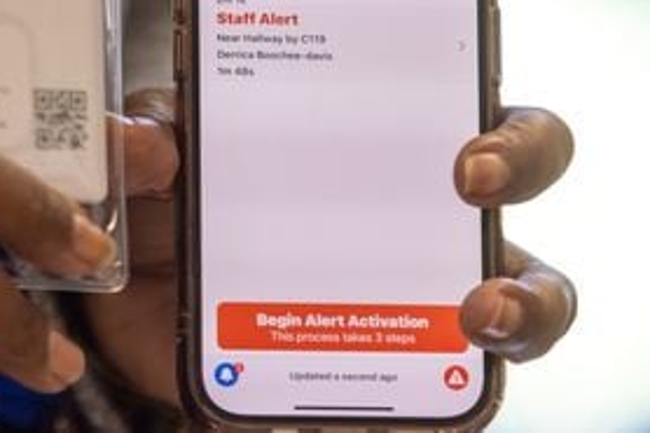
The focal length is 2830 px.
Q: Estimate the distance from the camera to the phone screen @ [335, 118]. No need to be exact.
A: 28 in
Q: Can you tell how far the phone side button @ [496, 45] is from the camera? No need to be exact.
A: 28 in
